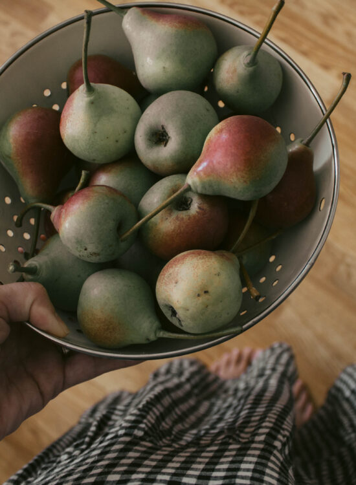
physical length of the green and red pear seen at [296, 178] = 12.3 cm
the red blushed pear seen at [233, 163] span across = 5.6 cm
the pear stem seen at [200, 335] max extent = 5.7 cm
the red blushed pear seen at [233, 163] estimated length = 12.9 cm
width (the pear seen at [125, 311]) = 5.4 cm
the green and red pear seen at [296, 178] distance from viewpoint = 50.5 cm
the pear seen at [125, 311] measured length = 11.6 cm
